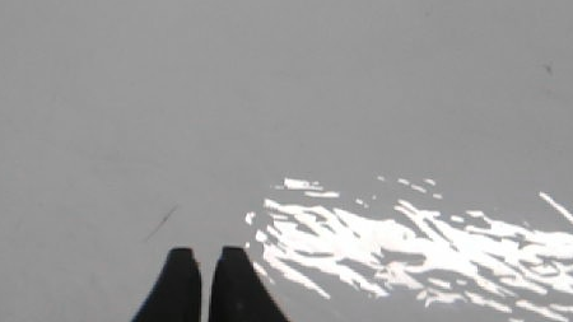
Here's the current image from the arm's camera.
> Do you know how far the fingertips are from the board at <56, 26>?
0.191 meters
